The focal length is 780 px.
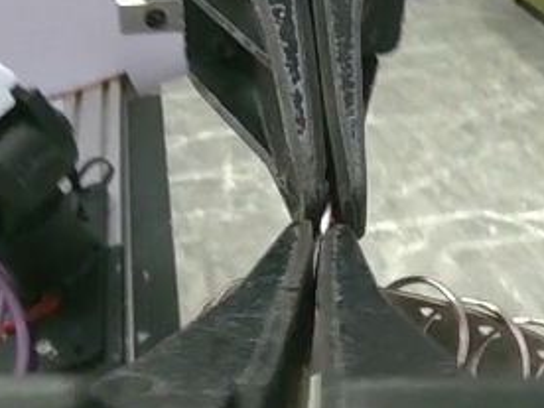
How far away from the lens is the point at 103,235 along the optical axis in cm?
62.1

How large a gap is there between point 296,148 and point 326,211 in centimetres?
1.3

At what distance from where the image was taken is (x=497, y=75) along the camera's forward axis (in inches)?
25.19

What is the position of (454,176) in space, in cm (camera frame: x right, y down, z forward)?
(13.4, -2.0, 56.0)

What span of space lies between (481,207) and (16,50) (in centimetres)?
51.2

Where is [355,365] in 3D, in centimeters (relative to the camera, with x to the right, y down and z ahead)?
(0.9, 1.7, 8.1)

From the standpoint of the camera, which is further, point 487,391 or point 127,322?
point 127,322

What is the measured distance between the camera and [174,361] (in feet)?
0.278

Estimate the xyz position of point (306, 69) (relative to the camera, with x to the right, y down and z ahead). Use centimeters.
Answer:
(0.7, -2.6, 15.1)

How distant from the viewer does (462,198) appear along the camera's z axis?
0.538 meters

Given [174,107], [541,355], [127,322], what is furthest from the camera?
[174,107]

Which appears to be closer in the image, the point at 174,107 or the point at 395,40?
the point at 395,40

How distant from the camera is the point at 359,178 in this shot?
149 millimetres

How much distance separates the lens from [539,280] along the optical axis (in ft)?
1.521

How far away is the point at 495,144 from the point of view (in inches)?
22.48

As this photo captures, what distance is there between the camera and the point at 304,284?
111 mm

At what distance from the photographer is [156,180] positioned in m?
0.674

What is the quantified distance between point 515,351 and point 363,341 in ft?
1.160

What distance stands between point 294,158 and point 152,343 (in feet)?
1.315

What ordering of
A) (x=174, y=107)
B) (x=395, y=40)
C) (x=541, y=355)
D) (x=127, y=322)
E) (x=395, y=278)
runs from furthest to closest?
(x=174, y=107)
(x=127, y=322)
(x=395, y=278)
(x=541, y=355)
(x=395, y=40)

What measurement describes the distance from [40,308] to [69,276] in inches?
1.14

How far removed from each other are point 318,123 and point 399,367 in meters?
0.076

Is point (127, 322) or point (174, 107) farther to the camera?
point (174, 107)
